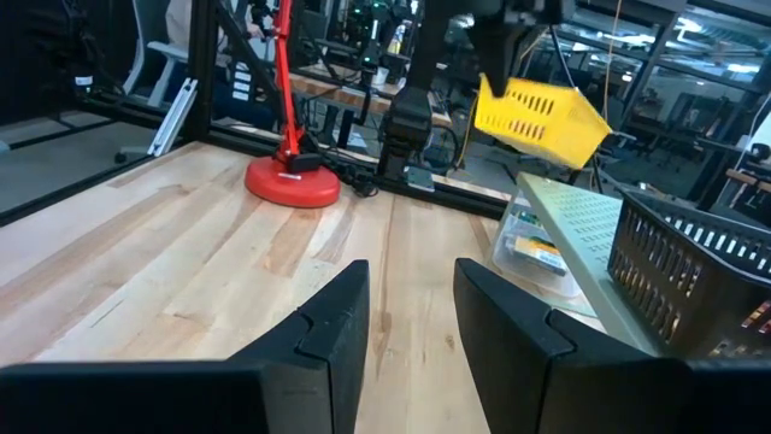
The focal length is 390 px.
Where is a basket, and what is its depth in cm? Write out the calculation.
Location: (542, 119)
Endpoints: (480, 100), (605, 137)
Size in the image = √((605 - 480)² + (137 - 100)²) = 130 px
Actual size ≈ 13.7 cm
Depth = focal length · actual size / size in the image = 390 · 13.7 / 130 = 41.1 cm
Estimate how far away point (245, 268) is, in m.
0.411
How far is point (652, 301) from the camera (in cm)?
19.5
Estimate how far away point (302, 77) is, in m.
1.661
